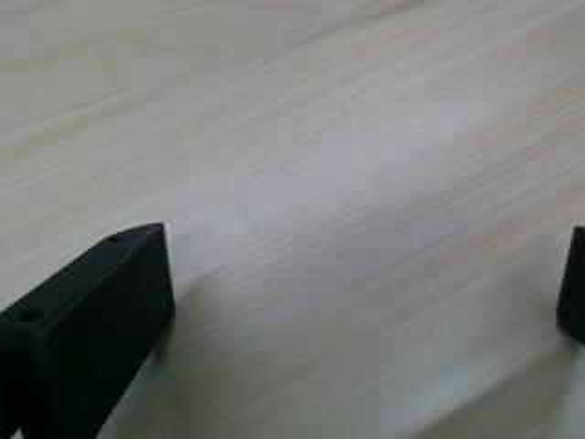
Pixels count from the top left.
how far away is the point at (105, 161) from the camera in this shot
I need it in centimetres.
~12.6 cm
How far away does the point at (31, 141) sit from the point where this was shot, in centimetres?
~13.2 cm
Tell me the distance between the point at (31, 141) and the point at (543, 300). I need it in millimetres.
~157 mm
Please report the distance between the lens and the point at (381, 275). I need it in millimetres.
~101 mm
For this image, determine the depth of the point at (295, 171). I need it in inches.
~4.6 in
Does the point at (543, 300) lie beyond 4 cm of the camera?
yes
